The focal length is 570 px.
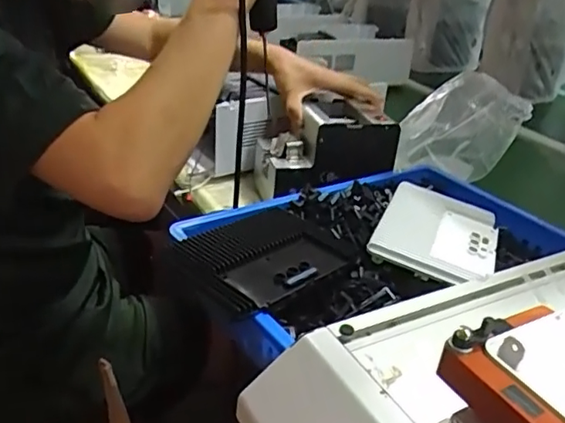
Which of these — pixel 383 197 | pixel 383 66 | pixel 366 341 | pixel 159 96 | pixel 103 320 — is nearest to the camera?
pixel 366 341

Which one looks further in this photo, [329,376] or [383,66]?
[383,66]

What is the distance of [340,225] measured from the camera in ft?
2.160

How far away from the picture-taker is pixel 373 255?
0.618 meters

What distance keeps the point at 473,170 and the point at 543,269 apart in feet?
1.447

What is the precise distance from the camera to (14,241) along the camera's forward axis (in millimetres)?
746

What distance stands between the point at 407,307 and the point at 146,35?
0.888 meters

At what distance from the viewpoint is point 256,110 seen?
892 mm

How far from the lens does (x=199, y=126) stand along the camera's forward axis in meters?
0.564

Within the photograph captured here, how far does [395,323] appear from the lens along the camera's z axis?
1.330ft

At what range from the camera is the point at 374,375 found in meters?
0.357

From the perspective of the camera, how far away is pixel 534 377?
10.86 inches

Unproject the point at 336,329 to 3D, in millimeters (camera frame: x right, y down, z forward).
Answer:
(37, 81, 393)

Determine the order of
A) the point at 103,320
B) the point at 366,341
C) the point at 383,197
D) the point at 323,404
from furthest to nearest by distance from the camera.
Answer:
the point at 103,320 > the point at 383,197 > the point at 366,341 > the point at 323,404

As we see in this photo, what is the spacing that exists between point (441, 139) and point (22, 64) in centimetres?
61.9

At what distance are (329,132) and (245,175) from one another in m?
0.204

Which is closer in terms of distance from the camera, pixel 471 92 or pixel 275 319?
pixel 275 319

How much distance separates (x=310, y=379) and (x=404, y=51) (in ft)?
4.122

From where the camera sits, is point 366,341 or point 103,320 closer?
point 366,341

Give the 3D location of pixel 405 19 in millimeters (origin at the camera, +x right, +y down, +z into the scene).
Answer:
(380, -592, 1763)

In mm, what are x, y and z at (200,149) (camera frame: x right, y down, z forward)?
(-135, -102, 940)

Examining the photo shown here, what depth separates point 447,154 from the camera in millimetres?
902

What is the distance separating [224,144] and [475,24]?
1.108m
